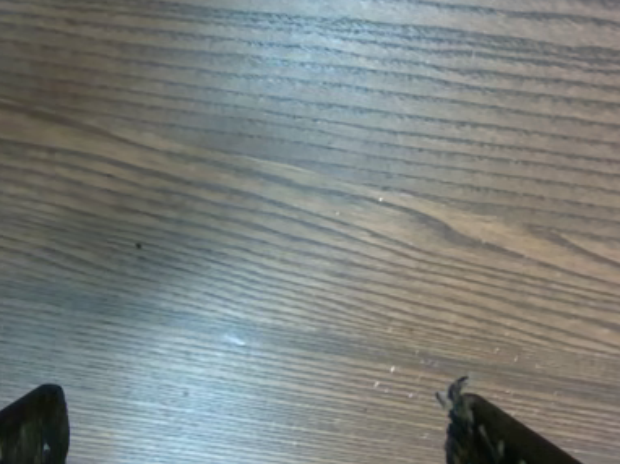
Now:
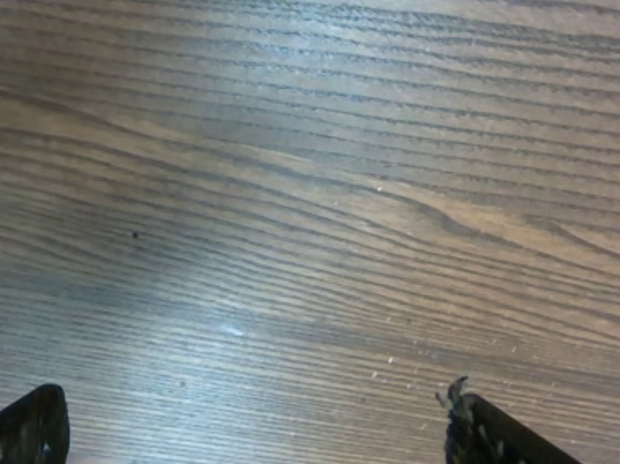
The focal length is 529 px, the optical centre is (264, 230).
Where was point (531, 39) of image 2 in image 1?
[530, 51]
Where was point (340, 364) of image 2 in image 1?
[342, 373]
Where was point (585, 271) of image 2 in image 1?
[586, 281]
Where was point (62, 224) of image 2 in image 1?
[66, 235]
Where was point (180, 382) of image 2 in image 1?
[183, 391]
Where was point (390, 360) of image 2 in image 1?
[392, 370]
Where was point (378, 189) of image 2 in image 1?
[380, 199]
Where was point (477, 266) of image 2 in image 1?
[479, 276]
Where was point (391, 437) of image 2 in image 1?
[394, 446]
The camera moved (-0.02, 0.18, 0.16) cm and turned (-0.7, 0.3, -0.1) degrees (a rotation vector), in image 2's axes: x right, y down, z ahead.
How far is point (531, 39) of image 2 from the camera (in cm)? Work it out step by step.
Match in image 1: (530, 51)
Lens distortion: small
Corrected for the turn = (530, 51) rotated by (0.7, -0.3, 0.1) degrees = (528, 45)
Parallax in y = 45 - 39 = 6 px, too small to triangulate
Depth ~ 21.1 cm
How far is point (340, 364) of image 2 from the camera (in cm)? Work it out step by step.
Match in image 1: (342, 373)
Lens distortion: small
Corrected for the turn = (342, 373) rotated by (0.7, -0.3, 0.1) degrees = (339, 366)
Parallax in y = 366 - 364 = 2 px, too small to triangulate
Depth ~ 25.4 cm
